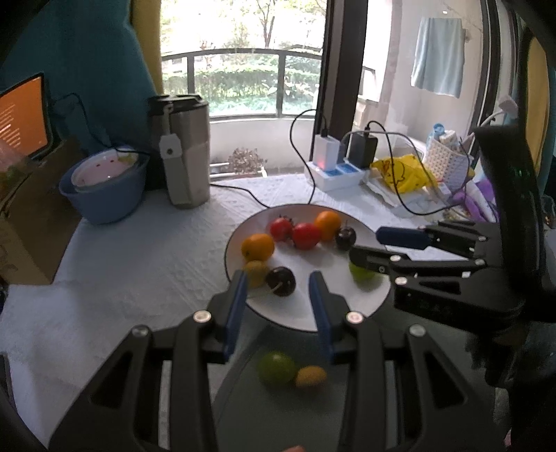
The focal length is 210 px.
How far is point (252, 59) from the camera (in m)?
1.38
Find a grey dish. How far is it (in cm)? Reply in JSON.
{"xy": [243, 400], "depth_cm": 12.4}
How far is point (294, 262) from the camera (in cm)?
23.5
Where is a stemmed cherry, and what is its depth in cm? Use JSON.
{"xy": [281, 281], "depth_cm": 18.7}
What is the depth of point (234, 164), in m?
1.59
